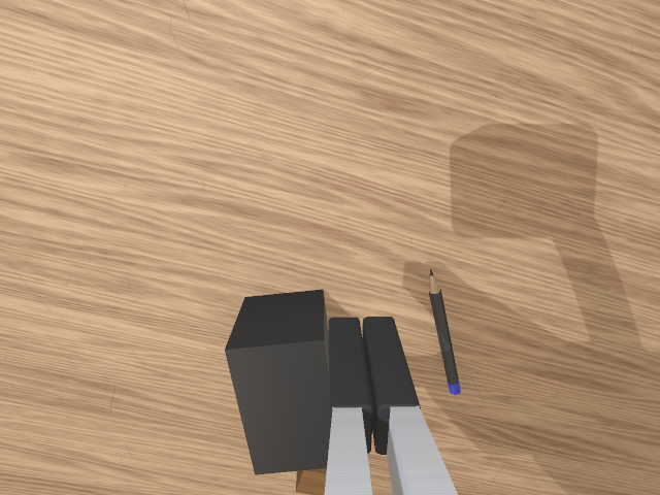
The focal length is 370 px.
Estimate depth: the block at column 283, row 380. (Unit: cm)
approx. 20.2 centimeters
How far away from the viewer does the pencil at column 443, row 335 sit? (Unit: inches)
approx. 10.0 inches
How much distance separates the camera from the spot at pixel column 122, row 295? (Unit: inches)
approx. 9.6 inches
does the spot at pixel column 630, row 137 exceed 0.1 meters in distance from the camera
yes
